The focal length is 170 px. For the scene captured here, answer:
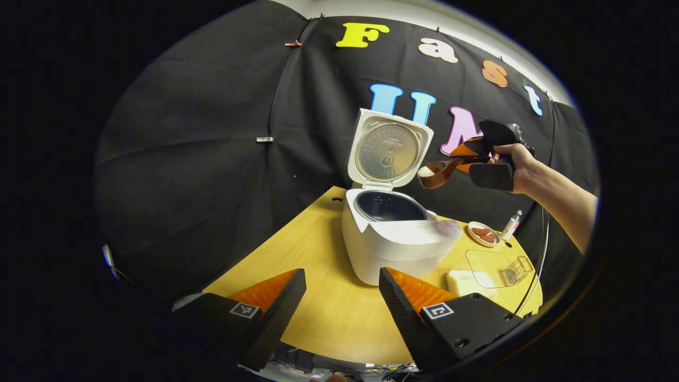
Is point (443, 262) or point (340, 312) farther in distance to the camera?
point (443, 262)

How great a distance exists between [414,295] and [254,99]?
91.6cm

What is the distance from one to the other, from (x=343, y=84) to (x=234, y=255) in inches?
49.17

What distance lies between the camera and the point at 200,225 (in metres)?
0.568

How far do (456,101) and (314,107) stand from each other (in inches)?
29.57

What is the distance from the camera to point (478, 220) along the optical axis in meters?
0.773

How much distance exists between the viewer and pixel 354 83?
688 millimetres

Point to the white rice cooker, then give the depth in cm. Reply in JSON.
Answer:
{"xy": [395, 239], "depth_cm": 26.6}

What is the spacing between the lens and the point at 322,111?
77.2 cm

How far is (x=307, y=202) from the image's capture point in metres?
1.030

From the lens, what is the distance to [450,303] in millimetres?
63

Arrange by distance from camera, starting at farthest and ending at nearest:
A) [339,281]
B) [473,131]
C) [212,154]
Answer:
[473,131] > [212,154] > [339,281]

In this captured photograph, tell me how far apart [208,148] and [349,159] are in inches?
22.77

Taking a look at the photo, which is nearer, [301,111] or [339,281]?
[339,281]

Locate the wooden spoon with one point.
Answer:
(437, 172)

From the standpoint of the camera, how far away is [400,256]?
0.273 m

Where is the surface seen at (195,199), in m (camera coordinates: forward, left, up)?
(0.523, 0.616, -0.023)

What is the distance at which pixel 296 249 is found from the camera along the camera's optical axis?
0.442 m

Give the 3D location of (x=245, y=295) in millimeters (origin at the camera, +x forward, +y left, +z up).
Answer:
(84, 66, -78)
